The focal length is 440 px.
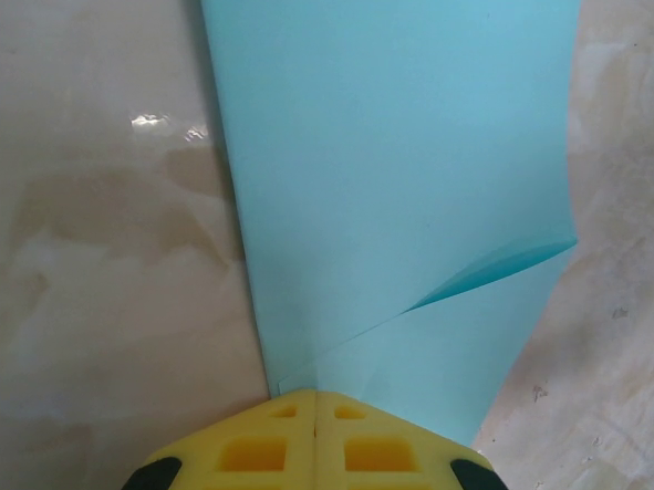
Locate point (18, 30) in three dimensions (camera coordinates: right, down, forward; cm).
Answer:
(-3.7, -2.5, 5.0)

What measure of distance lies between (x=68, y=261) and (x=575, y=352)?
0.17 metres

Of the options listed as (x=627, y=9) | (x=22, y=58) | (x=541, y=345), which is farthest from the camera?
(x=541, y=345)

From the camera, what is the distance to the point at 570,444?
185mm

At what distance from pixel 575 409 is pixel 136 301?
18.3cm

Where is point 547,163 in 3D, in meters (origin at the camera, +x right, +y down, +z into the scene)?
(0.059, -0.022, 0.118)

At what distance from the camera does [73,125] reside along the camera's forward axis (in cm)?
5.6

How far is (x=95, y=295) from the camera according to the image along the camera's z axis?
0.207 ft

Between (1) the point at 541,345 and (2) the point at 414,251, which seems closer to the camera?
(2) the point at 414,251

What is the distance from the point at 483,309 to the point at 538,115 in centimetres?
5.1

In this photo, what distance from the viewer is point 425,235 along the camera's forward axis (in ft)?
0.32

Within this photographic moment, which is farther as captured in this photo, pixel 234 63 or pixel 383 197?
pixel 383 197

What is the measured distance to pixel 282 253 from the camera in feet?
0.26

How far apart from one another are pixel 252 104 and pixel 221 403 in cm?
5.4

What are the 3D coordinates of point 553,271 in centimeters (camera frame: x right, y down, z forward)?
(7.1, 0.8, 13.7)

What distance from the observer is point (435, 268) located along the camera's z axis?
0.10 metres

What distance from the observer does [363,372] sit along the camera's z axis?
9.7cm

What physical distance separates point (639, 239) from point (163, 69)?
0.18 m

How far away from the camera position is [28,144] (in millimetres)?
54

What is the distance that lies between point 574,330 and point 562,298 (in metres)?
0.02

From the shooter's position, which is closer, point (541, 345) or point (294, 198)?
point (294, 198)

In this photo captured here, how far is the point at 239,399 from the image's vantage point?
83 millimetres

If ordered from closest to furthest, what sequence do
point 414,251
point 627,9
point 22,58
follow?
point 22,58, point 414,251, point 627,9
